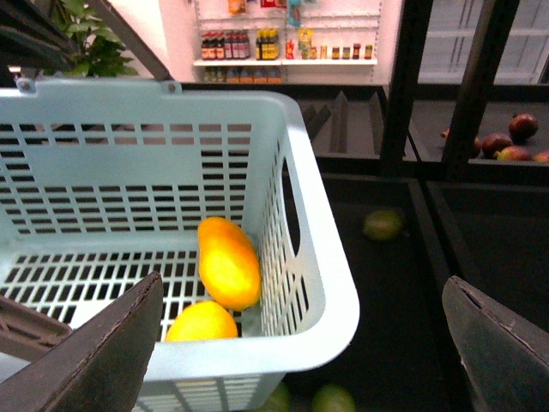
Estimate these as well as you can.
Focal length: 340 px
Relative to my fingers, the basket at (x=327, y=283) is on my right.
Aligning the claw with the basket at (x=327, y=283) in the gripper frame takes 2 centimeters to the right and 5 centimeters down.
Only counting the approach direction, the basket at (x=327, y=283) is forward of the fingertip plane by 6 centimeters.
